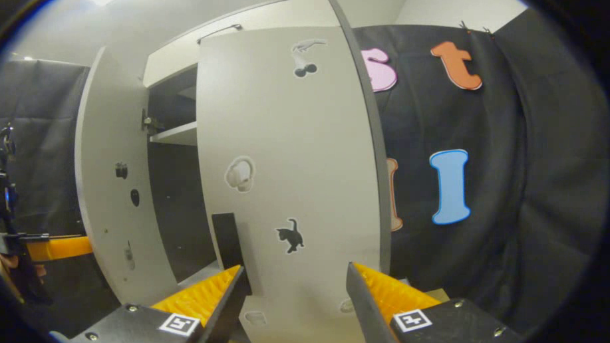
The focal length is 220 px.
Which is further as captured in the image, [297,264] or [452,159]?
[452,159]

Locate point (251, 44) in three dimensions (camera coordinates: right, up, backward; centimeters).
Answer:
(-9.2, 25.9, -30.9)

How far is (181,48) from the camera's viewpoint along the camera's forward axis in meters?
0.389

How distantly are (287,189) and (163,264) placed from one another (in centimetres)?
40.2

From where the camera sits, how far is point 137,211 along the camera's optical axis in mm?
363

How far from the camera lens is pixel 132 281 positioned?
0.288 m

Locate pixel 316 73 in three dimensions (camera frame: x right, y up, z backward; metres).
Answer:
(0.020, 0.178, -0.308)

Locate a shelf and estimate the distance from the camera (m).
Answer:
[174, 133], 0.426 m

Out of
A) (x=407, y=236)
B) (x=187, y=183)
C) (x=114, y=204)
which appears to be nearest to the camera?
(x=114, y=204)

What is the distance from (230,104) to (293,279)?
0.343 m

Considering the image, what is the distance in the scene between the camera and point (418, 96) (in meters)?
0.639

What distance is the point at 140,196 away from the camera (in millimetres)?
378

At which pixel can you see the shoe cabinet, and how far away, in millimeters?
(266,18), 349 millimeters

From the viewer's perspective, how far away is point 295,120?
1.019 ft

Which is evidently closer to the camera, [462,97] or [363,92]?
[363,92]

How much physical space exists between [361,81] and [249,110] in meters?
0.186

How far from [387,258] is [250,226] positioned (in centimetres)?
23.3

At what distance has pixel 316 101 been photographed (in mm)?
309

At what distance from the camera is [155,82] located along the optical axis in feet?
1.312
